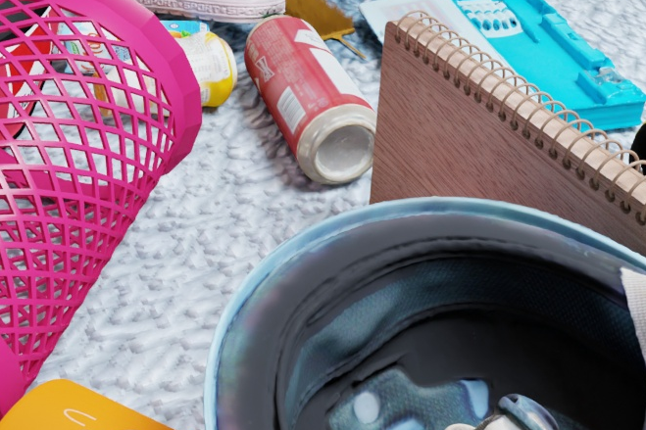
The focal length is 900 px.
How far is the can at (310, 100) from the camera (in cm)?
69.7
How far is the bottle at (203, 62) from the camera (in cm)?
71.2
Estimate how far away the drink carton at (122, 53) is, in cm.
77.6
